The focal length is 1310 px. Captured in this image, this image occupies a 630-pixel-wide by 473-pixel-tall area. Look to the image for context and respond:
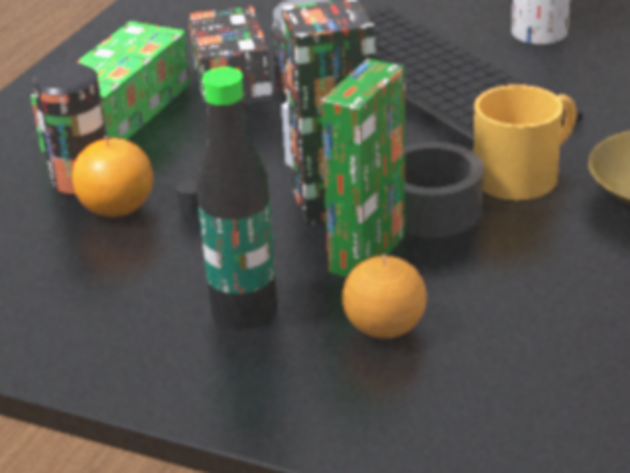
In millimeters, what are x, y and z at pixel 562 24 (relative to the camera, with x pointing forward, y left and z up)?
(1572, -295, 253)

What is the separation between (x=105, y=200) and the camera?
1.268 m

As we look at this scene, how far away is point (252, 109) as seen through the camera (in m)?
1.482

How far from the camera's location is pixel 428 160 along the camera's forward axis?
51.38 inches

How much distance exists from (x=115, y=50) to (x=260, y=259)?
459 millimetres

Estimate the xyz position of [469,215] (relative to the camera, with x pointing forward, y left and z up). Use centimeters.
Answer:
(125.3, -14.8, 2.0)

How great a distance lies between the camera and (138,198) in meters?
1.282

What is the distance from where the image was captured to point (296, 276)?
1.207m

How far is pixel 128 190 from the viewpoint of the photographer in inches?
49.96

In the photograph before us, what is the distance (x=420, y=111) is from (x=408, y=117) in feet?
0.048

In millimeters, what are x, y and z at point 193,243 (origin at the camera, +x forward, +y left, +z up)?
(1261, 117, -7)

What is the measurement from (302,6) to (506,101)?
0.809ft

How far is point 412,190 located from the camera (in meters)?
1.233

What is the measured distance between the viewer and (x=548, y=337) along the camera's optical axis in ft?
3.663

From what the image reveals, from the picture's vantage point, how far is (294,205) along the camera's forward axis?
51.54 inches

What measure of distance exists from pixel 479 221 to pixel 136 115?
41.4 centimetres
